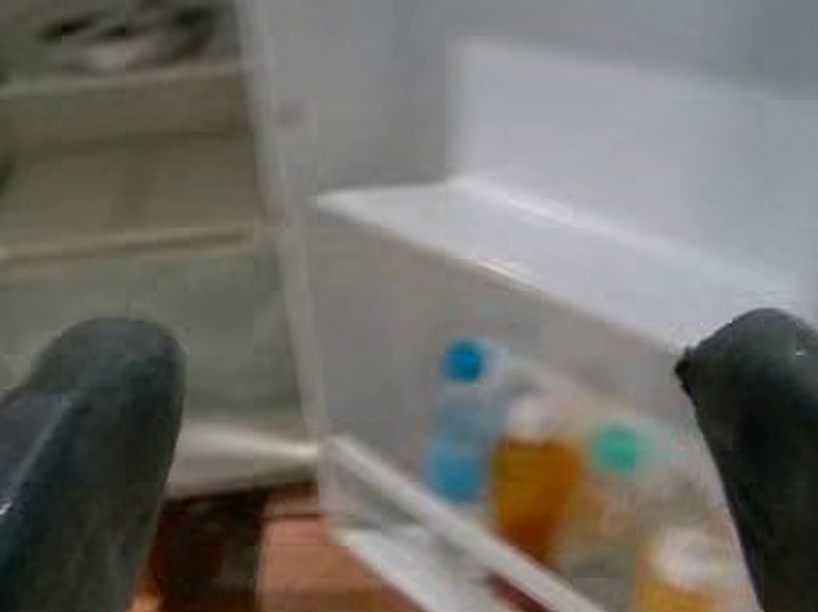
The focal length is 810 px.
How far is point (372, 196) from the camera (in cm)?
51.2
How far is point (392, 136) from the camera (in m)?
0.524
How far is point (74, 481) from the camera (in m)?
0.068
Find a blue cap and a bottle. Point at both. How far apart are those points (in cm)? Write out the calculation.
Blue cap: pixel (463, 363), depth ≈ 55.8 cm
Bottle: pixel (467, 423), depth ≈ 55.9 cm
Difference across the image ≈ 4.2 cm
Depth difference = 55.9 - 55.8 = 0.1 cm
Straight-line distance = sqrt(difference across the image^2 + depth difference^2) = sqrt(4.2^2 + 0.1^2) = 4.2 cm
